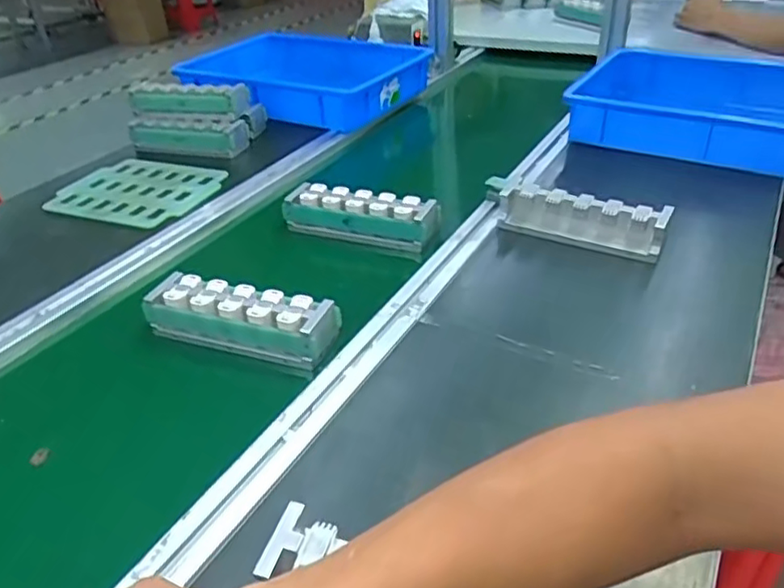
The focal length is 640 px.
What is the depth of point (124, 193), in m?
0.939
